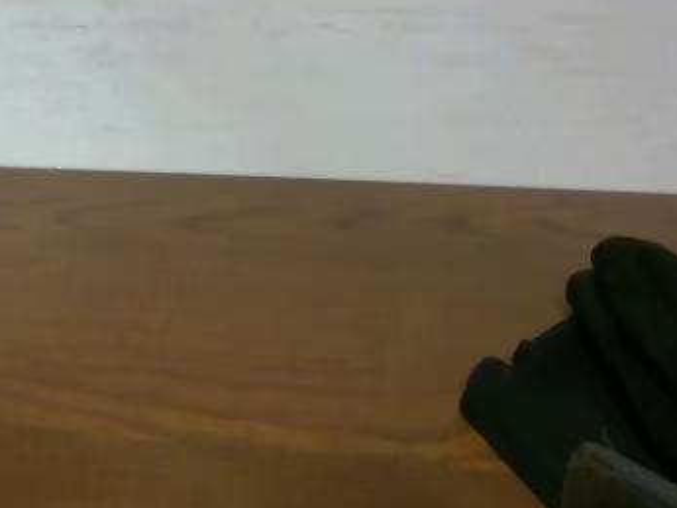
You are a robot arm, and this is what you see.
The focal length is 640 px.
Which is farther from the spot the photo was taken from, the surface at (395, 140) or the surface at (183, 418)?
The surface at (395, 140).
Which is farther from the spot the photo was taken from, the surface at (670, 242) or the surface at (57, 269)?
The surface at (670, 242).
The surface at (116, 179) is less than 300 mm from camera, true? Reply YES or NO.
NO.
